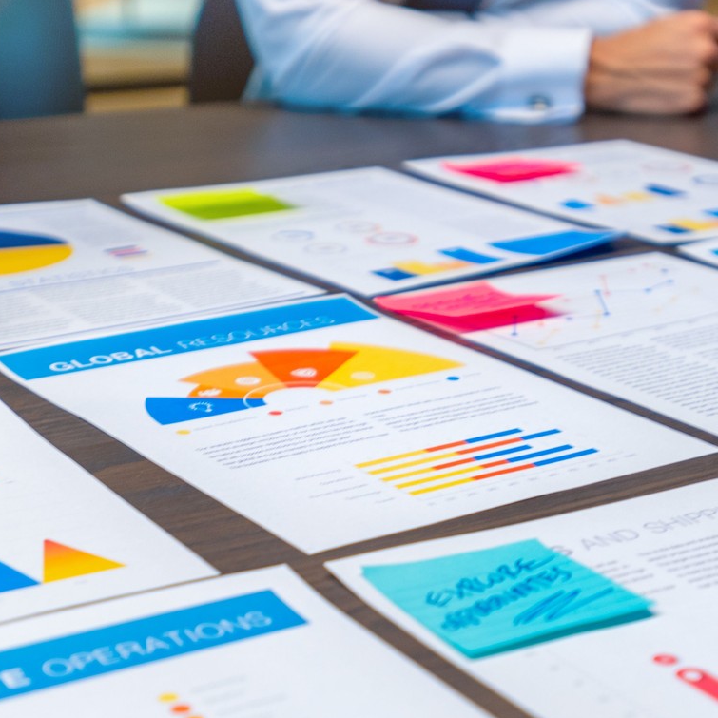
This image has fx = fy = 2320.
For the teal sticky note @ column 504, row 597 versus the pink sticky note @ column 472, row 307, the deeper object is the pink sticky note.
